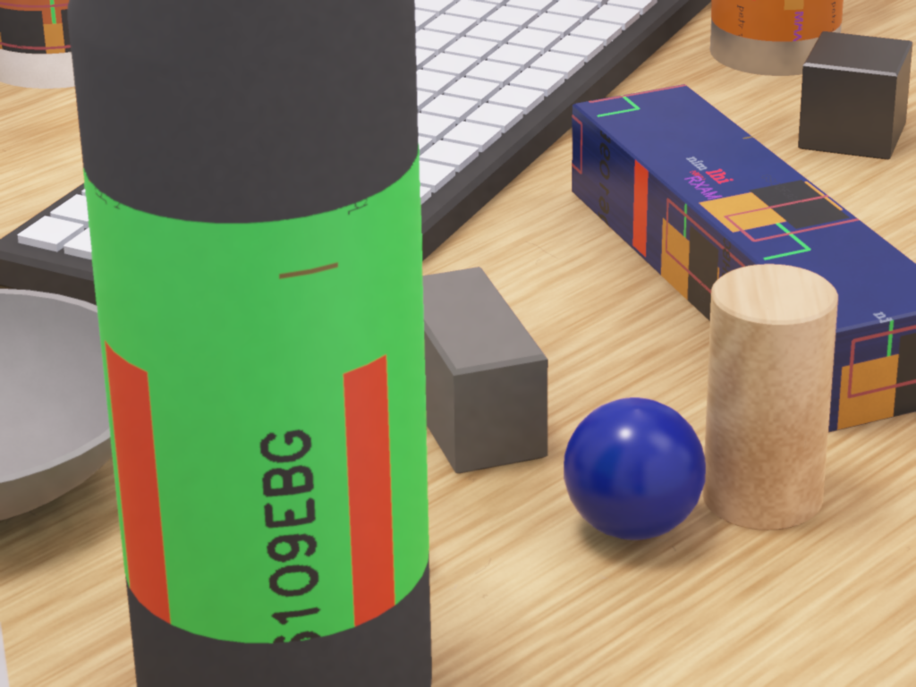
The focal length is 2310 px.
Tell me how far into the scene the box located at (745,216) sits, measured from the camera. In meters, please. roughly 0.750 m
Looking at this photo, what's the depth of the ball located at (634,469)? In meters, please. roughly 0.627 m
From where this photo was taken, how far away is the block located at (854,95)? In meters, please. roughly 0.862 m
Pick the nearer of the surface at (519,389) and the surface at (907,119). the surface at (519,389)
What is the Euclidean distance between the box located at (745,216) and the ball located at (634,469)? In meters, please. roughly 0.151 m
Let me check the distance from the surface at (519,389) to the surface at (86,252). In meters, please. roughly 0.181 m
